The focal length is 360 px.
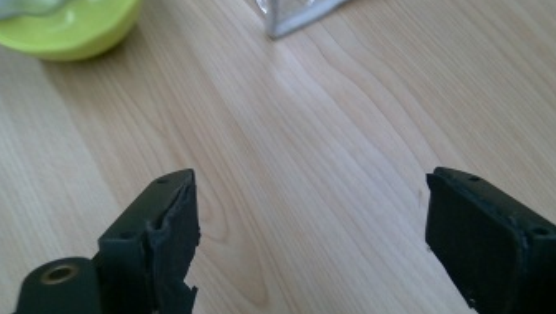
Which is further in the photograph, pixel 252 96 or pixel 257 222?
pixel 252 96

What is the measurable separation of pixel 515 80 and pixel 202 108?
0.656 feet

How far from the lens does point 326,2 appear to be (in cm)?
23.5

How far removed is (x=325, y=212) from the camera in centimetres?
19.1

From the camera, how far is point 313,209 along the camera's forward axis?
191 mm

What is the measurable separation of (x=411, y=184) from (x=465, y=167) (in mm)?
36

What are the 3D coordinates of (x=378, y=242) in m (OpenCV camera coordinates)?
(0.053, 0.045, 0.188)

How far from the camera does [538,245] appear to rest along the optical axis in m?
0.06

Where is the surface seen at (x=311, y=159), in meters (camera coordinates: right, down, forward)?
(0.019, 0.001, 0.201)

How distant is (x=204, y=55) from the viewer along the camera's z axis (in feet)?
0.72

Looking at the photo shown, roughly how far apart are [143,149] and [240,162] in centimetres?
5.3

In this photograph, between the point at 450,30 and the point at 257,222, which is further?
the point at 450,30

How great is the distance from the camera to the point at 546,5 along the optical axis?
0.26 m

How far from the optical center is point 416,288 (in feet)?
0.59

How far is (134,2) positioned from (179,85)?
48 mm

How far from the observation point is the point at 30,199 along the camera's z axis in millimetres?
180

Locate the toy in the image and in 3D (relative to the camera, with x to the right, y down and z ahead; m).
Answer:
(63, 9), at (-0.099, -0.068, 0.167)
